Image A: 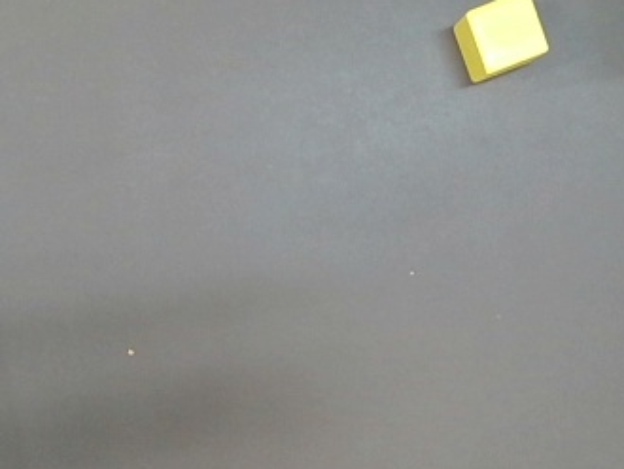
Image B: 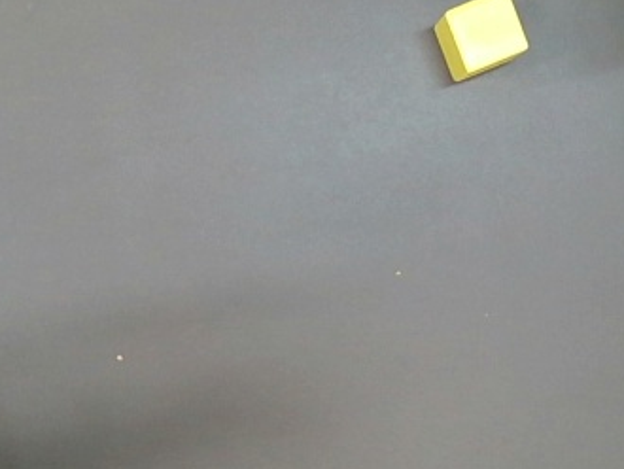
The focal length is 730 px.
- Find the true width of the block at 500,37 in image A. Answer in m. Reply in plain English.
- Maybe 0.063 meters.
